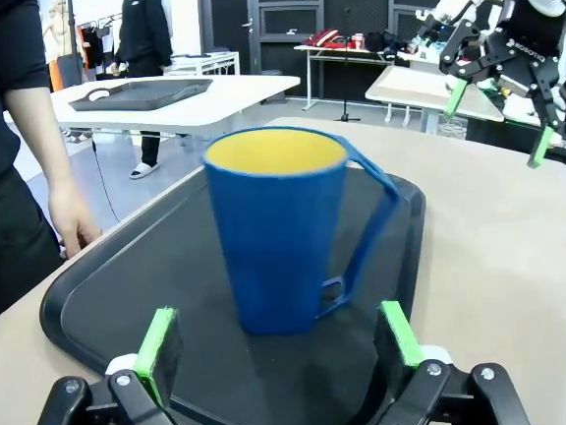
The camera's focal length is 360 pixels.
> Could you work out the distance between the point at (24, 201) and the point at (533, 262)?
(A) 55.1 cm (B) 36.4 cm (C) 83.5 cm
A
> Report the depth value at the mug at (279, 231).
(A) 3.9 cm (B) 17.1 cm (C) 1.9 cm (D) 8.2 cm
B
> Estimate the real-world distance between the point at (164, 296) and the mug at (279, 231).
(A) 7.5 cm (B) 24.1 cm (C) 13.4 cm
C
> In terms of depth, which comes first from the camera: the point at (242, 394) or the point at (315, 80)?
(A) the point at (242, 394) (B) the point at (315, 80)
A
> Which is at a greater distance from the camera, the point at (260, 78) or the point at (24, 201)?
(A) the point at (24, 201) (B) the point at (260, 78)
B
> Less than 49 cm from the camera: is that where the point at (533, 262) is?
(A) Yes (B) No
A
> dist the point at (260, 78) to the point at (242, 394)?
(A) 169.8 cm (B) 255.5 cm (C) 112.9 cm
C
> Work out which of the point at (302, 357) and the point at (164, 296) is closer to the camera.
(A) the point at (302, 357) (B) the point at (164, 296)
A
